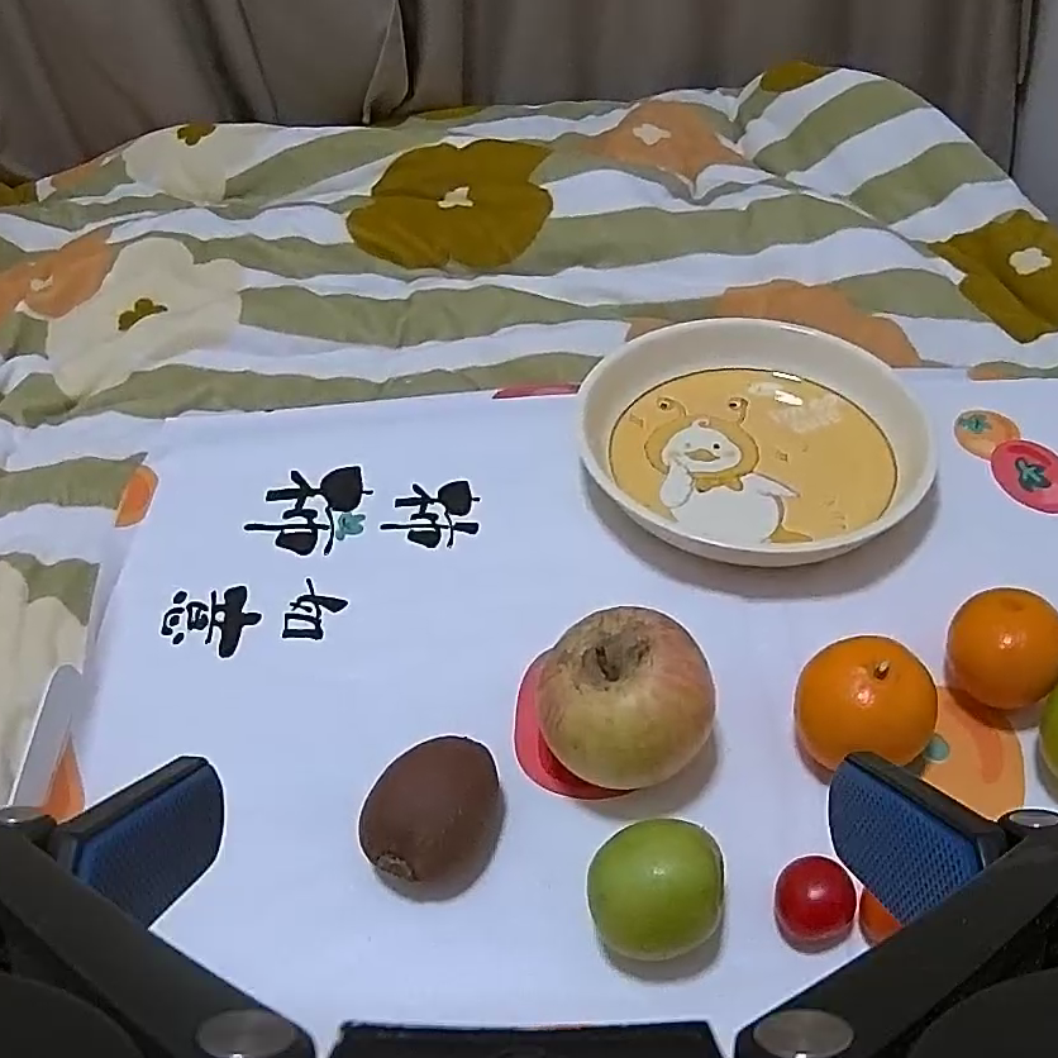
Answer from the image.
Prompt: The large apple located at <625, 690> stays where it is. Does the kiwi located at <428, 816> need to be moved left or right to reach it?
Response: right

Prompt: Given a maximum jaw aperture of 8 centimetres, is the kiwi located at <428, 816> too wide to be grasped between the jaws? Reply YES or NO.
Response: NO

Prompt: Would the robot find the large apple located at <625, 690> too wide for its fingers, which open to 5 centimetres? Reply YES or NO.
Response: YES

